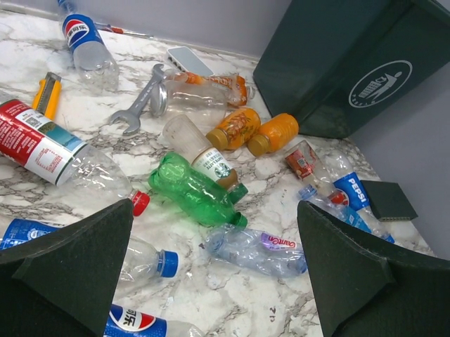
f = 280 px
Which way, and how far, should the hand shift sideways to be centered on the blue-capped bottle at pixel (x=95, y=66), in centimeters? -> 21.1 to the left
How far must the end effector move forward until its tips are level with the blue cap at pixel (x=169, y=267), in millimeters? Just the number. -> 38
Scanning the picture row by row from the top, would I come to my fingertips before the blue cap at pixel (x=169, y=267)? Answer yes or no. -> yes
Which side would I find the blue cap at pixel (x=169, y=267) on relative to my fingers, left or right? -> left
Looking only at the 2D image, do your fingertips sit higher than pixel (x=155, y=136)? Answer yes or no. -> no
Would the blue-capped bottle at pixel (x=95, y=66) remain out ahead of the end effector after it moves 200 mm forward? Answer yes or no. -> yes
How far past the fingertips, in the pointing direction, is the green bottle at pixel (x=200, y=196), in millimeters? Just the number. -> 140
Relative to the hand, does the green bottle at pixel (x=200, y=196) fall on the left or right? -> left
